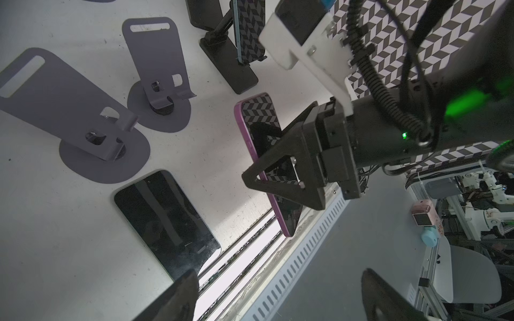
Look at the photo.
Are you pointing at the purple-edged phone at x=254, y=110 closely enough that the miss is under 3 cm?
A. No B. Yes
A.
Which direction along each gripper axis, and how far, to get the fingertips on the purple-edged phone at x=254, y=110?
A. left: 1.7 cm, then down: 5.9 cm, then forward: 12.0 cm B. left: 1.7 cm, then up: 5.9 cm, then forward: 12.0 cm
B.
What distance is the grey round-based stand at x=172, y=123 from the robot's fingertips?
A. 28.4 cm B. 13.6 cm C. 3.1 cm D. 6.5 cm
A.
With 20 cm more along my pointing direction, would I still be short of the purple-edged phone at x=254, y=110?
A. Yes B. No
B.
